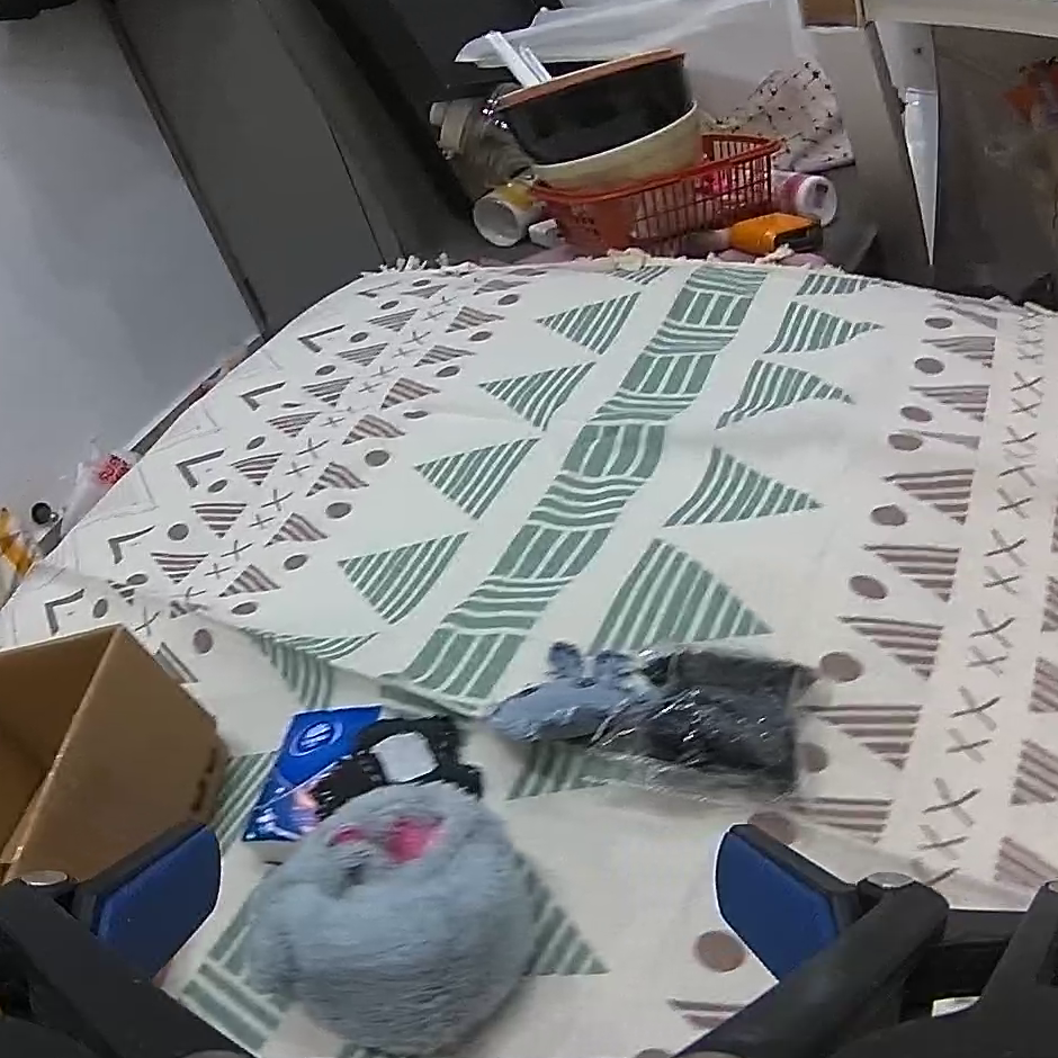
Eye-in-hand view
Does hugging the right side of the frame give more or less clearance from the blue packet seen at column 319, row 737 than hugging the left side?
more
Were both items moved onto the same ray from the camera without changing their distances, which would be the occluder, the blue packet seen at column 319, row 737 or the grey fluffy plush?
the grey fluffy plush
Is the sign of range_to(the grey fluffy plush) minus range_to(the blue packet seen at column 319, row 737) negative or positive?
negative
